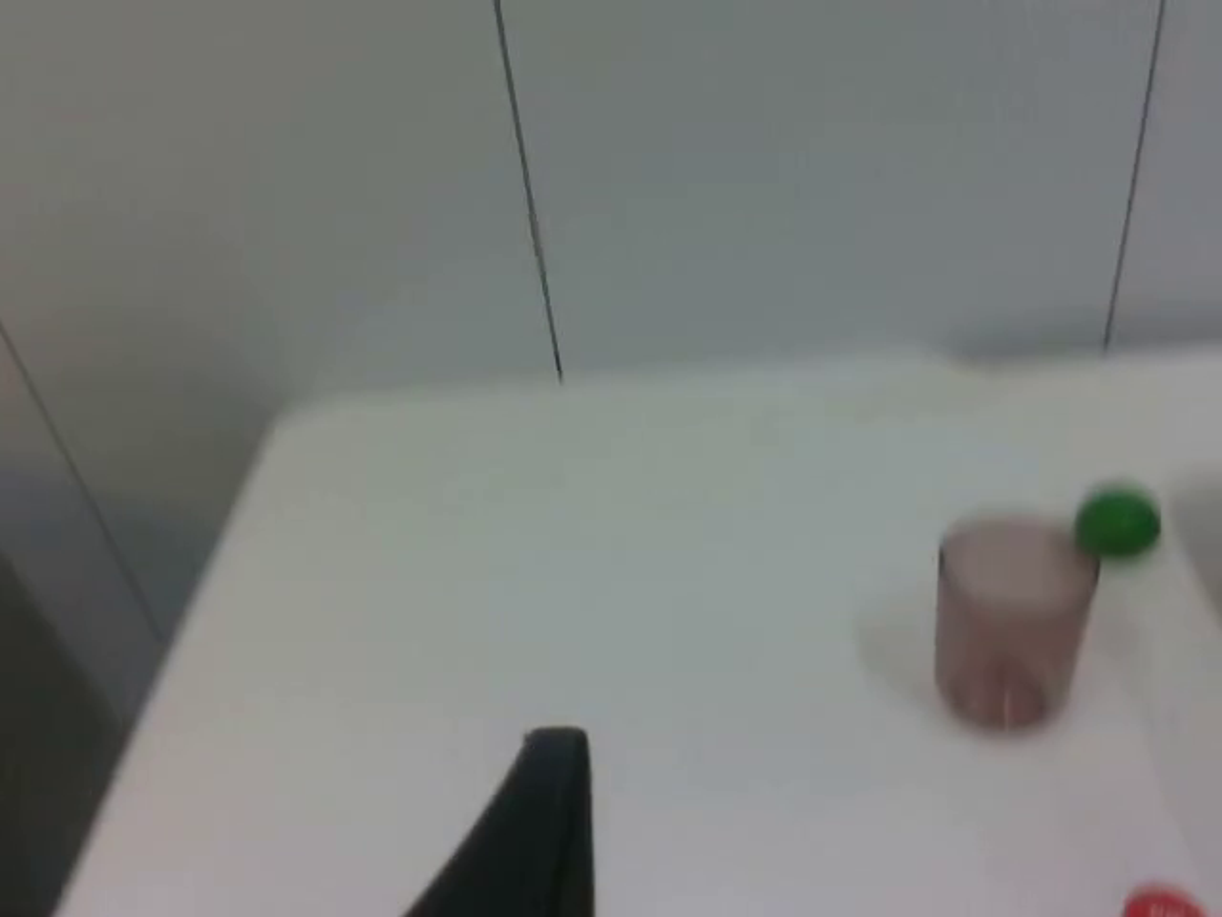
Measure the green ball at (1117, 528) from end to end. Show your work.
Actual span ≈ 4.0 cm
Endpoints: (1117, 486), (1117, 556)
Span in pixels = 556 - 486 = 70 px
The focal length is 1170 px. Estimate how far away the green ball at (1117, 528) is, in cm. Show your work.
Distance from the camera = focal length * actual span / span in pixels = 1170 * 4.0 / 70 = 66.9 cm
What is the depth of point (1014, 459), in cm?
75.7
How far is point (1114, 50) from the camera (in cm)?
74.7
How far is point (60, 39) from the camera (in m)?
0.74
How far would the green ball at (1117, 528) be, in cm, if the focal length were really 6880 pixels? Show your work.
Distance from the camera = focal length * actual span / span in pixels = 6880 * 4.0 / 70 = 393.1 cm
